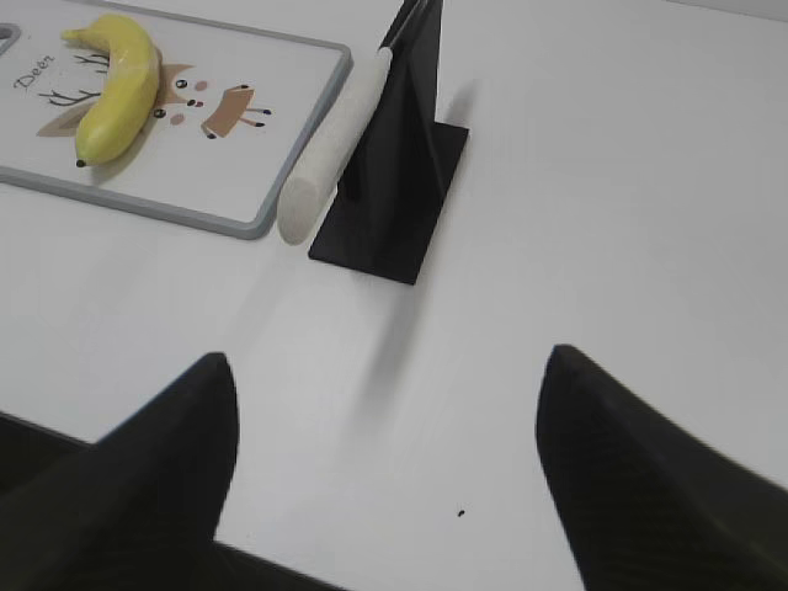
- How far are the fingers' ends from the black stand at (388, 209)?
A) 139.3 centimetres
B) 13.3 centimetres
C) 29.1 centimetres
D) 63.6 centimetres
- C
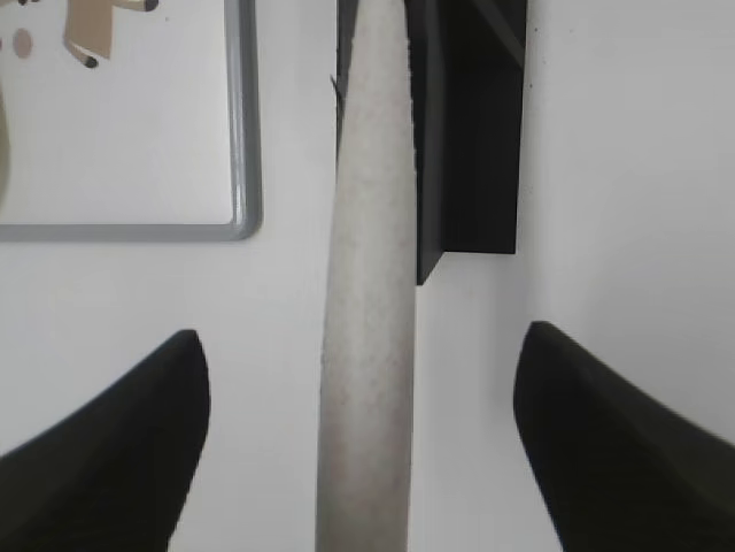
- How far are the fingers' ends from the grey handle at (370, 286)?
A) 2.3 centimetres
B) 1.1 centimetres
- A
